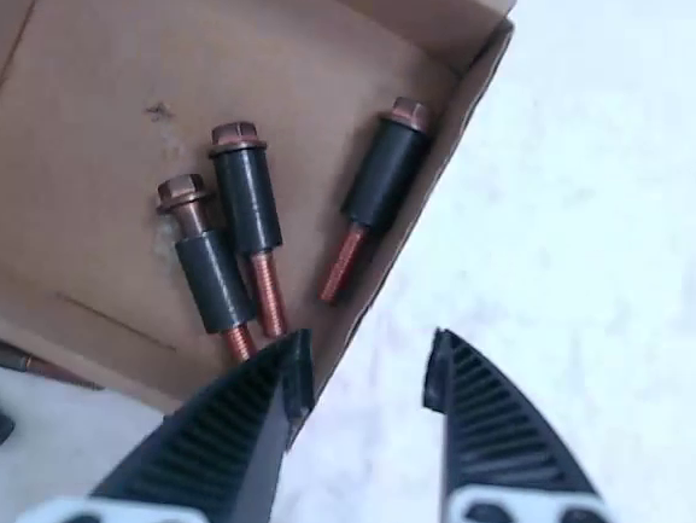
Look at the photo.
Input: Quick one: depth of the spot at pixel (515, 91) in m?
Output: 0.193 m
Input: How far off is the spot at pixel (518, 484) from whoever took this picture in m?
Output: 0.083 m
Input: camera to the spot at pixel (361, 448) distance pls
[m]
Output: 0.199 m
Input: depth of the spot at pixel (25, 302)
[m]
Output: 0.182 m
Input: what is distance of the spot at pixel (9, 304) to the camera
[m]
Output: 0.174 m
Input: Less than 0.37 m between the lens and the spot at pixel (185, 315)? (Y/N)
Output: Y
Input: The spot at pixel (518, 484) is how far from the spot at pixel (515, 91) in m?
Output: 0.148 m
